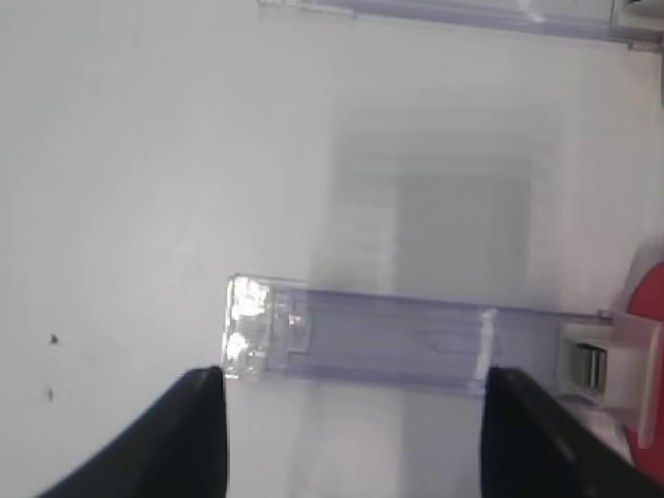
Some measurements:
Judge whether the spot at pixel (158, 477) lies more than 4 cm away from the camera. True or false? true
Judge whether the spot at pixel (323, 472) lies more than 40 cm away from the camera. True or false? false
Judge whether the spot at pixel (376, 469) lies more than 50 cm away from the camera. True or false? false
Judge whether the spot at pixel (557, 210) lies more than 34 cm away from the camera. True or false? false
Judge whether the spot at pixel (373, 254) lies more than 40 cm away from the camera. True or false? false
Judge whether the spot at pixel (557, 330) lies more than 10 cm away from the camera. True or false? true
